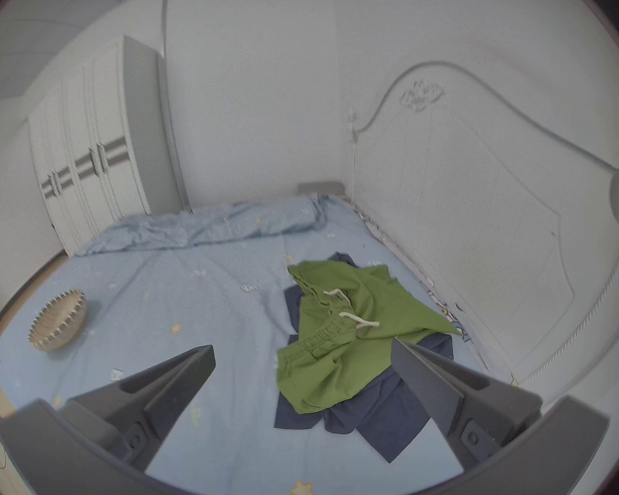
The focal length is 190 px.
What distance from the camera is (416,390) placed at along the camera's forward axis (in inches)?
2.43

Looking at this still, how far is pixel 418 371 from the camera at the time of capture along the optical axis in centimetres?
6.3

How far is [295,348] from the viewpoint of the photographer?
1.096 feet

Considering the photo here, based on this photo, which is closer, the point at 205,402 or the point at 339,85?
the point at 205,402

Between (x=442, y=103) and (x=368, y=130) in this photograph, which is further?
(x=368, y=130)

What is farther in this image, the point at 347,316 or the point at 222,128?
the point at 222,128

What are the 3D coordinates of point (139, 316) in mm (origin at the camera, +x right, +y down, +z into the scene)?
(-503, 203, 418)

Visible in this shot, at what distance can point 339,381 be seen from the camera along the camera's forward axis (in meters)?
0.277

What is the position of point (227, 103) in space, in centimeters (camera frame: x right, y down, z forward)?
(-69.6, -126.1, 133.1)

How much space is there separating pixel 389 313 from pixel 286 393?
26.4cm

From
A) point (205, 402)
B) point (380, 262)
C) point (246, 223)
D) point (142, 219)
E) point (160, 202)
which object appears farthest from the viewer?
point (160, 202)

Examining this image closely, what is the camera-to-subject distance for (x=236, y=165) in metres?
1.609

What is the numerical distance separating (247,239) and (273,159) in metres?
1.114

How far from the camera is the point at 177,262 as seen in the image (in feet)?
2.177

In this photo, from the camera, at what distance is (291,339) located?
0.396 metres

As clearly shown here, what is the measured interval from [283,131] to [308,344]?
171.4 centimetres

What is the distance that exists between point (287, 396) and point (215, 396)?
0.144 m

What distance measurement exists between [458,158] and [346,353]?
0.524m

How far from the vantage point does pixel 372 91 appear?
741 mm

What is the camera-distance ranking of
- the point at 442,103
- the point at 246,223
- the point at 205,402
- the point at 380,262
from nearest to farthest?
the point at 205,402 → the point at 442,103 → the point at 380,262 → the point at 246,223

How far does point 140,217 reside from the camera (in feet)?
3.561

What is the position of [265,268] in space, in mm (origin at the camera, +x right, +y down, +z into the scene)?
(-149, 70, 630)

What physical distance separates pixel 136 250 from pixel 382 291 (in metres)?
1.116
